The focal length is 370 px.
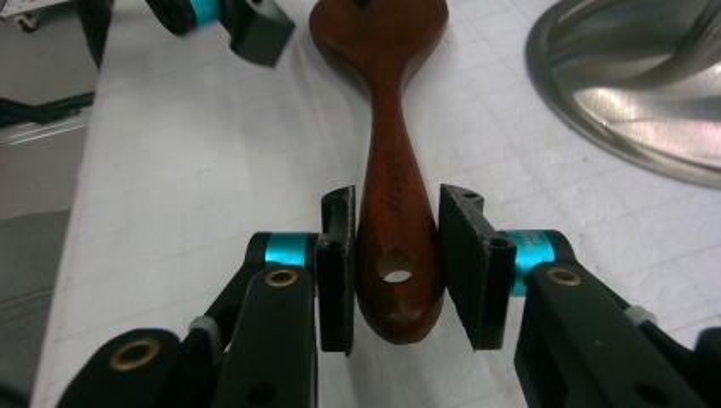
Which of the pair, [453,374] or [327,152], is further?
[327,152]

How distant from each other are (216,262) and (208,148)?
0.204 feet

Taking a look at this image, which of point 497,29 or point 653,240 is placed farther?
point 497,29

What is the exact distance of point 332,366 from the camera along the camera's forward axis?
117mm

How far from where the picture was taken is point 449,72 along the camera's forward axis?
0.188m

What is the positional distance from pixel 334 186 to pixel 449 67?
9.1cm

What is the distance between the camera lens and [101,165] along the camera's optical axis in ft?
0.585

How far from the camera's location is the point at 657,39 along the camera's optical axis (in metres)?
0.173

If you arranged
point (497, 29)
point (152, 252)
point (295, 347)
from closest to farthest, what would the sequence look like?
point (295, 347)
point (152, 252)
point (497, 29)

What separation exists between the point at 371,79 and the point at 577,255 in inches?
4.04

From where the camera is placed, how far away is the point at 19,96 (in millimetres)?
1308

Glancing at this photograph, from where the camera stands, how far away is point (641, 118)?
154 mm

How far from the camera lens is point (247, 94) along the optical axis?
196 mm

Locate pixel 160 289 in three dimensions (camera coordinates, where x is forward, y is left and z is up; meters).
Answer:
(0.139, 0.075, -0.033)

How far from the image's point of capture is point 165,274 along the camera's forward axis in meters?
0.142

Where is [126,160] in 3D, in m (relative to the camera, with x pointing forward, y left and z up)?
(0.178, 0.114, 0.021)

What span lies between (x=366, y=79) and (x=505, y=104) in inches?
2.66
